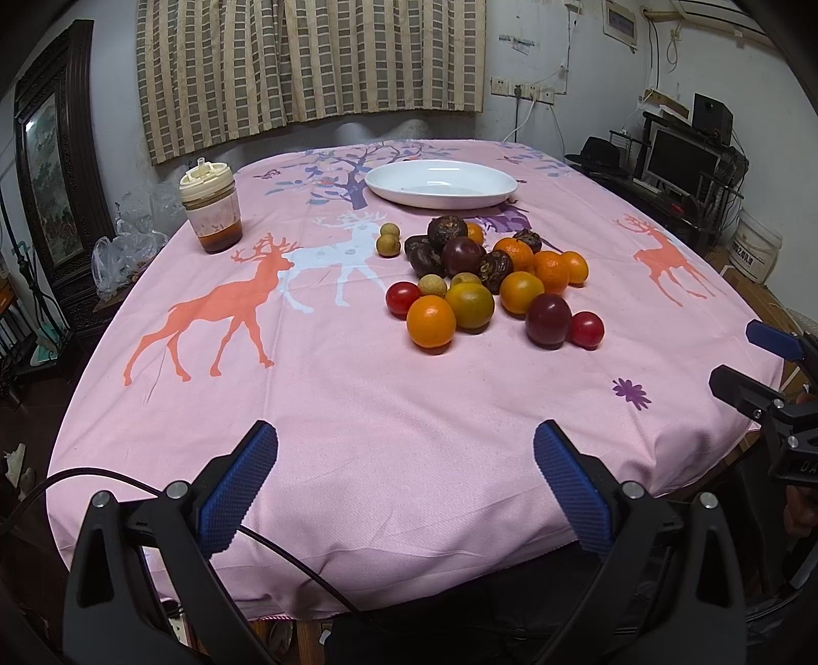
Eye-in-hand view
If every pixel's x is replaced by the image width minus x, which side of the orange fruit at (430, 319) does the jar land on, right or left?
right
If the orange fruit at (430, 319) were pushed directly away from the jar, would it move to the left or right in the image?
right
